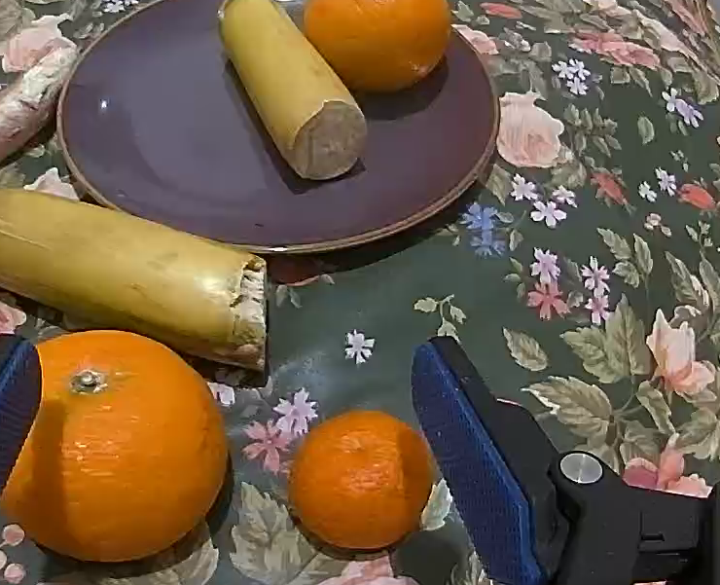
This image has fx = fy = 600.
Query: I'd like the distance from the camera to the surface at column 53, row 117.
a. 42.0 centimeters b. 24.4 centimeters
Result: b. 24.4 centimeters
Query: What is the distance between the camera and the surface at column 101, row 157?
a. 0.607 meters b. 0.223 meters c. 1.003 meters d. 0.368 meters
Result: b. 0.223 meters
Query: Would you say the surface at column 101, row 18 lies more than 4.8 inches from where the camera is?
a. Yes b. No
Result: a. Yes
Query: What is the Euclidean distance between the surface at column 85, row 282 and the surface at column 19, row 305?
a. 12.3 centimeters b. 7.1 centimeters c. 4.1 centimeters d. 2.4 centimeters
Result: c. 4.1 centimeters
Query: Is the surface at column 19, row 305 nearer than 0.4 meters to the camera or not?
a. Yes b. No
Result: a. Yes
